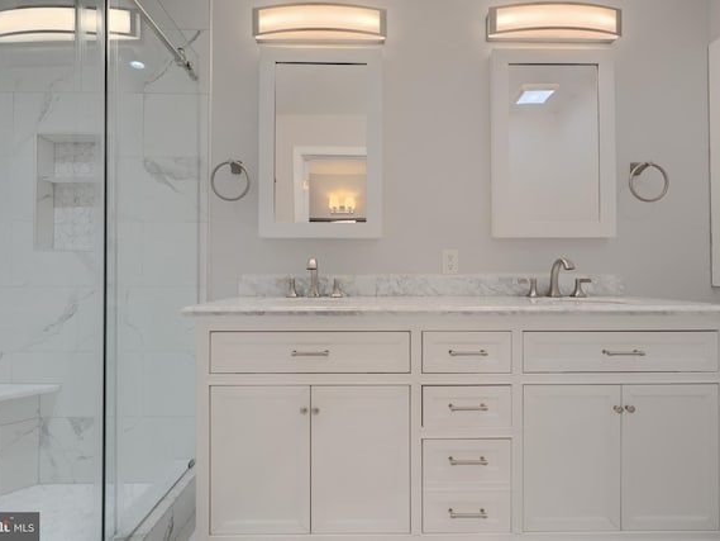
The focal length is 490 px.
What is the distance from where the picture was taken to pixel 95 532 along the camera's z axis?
1.46 m

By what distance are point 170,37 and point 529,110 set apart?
61.0 inches

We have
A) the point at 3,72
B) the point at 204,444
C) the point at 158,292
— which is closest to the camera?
the point at 3,72

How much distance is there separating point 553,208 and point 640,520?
1.22 meters

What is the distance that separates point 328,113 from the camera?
212cm

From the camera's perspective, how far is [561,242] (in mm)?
2188

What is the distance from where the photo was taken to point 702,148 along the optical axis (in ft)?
7.22

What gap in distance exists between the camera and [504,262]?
2180 millimetres

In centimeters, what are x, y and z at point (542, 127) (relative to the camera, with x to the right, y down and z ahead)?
(80, -63, 214)

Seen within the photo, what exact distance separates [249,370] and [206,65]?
1401mm

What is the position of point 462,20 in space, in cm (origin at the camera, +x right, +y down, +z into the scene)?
(46, -112, 218)

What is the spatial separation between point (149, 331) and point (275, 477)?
73cm

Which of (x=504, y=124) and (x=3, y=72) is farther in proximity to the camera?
(x=504, y=124)

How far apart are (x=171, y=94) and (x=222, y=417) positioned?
4.25ft

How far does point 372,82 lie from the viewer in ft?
6.98

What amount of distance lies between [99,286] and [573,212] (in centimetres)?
188

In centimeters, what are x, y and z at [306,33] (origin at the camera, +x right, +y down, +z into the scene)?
(-23, -102, 211)

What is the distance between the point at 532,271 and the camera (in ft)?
7.17

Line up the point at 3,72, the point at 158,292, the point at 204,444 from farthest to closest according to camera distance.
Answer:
the point at 158,292 > the point at 204,444 > the point at 3,72

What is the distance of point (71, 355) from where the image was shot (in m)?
1.42

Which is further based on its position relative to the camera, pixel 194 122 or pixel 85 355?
pixel 194 122

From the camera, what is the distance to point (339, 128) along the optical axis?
6.96 feet

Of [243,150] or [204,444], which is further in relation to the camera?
[243,150]
